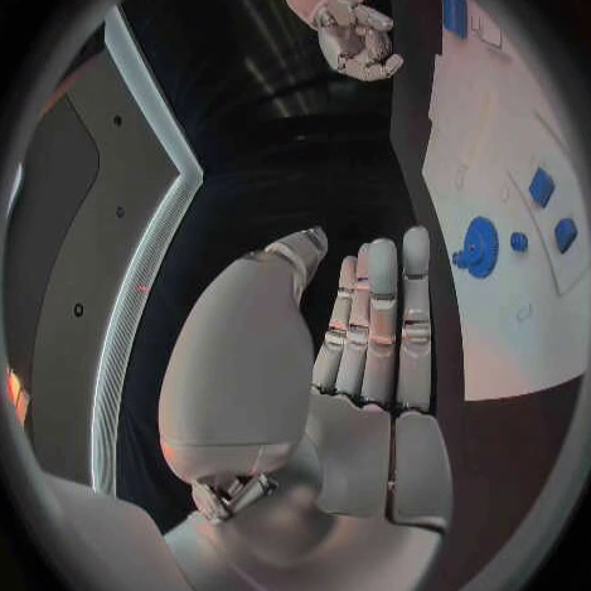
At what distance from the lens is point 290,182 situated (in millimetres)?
1024

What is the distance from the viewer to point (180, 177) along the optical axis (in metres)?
1.224

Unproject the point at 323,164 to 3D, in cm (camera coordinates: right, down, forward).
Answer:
(17.6, -68.0, 97.6)

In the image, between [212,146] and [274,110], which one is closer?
[274,110]

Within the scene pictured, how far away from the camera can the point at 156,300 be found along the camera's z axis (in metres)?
1.070

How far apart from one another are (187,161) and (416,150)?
5.887 ft

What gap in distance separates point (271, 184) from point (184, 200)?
86.6cm

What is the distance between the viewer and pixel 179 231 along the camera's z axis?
1240 mm

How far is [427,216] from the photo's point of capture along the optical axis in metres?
0.318

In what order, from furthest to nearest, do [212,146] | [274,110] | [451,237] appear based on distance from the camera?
[212,146]
[274,110]
[451,237]

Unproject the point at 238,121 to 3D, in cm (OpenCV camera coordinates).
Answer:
(-44.2, -106.4, 101.4)

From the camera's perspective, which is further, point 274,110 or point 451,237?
point 274,110

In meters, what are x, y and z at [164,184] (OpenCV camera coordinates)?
(-1.145, -0.767, 1.116)

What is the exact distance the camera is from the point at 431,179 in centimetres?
25.9

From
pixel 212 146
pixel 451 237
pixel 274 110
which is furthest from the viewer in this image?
pixel 212 146

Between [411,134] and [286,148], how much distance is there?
104.1 centimetres

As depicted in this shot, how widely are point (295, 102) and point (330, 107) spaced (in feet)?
0.750

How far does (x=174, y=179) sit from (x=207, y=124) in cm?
48.5

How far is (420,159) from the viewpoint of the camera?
302 millimetres

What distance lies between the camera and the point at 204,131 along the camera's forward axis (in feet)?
3.690

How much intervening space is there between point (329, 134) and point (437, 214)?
3.257ft

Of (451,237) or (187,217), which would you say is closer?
(451,237)

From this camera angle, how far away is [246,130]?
1.057 m
